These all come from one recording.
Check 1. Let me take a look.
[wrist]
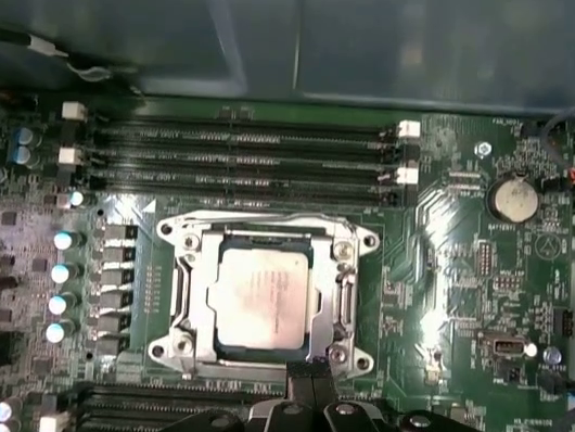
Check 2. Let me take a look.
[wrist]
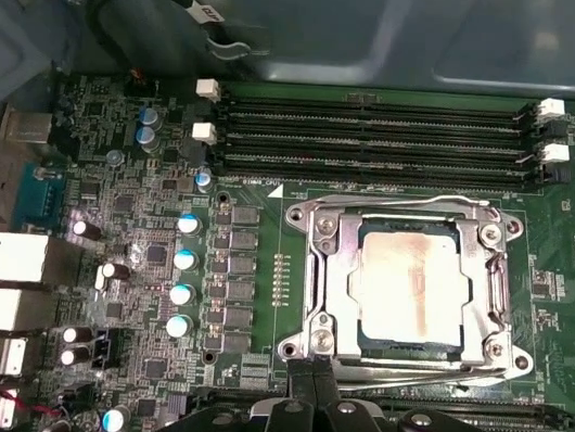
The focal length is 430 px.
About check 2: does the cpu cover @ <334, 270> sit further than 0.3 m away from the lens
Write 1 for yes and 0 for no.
0

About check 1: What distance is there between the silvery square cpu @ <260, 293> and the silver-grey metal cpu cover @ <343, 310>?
0.037 m

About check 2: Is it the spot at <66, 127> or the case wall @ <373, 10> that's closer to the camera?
the case wall @ <373, 10>

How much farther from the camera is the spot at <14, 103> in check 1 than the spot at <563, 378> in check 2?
0.027 m

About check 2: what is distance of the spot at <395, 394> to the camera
0.170 m

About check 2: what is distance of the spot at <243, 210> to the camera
0.179 m

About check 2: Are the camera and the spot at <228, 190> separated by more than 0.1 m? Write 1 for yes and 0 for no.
1

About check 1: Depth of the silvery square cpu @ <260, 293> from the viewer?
0.191 m

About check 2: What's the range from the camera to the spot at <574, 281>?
0.183 m

